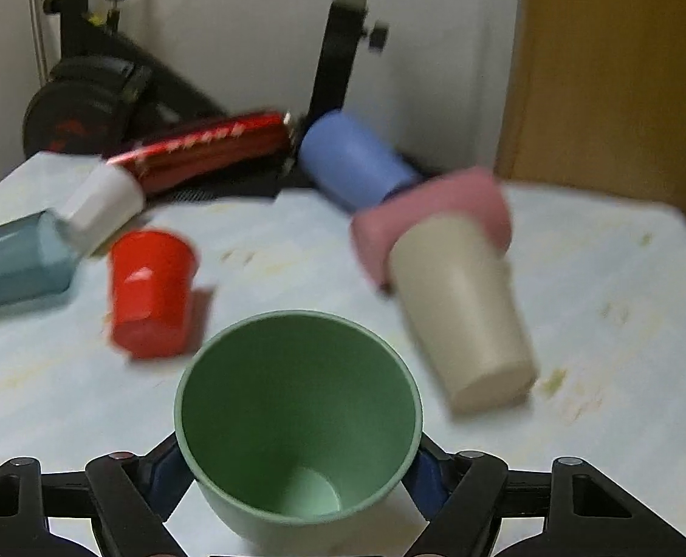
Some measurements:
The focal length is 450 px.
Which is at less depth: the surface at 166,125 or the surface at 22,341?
surface at 22,341
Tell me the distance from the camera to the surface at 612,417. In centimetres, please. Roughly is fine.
24
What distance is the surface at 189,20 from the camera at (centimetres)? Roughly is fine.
98
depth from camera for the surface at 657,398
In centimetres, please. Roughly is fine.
25
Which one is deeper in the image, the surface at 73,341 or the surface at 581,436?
surface at 73,341
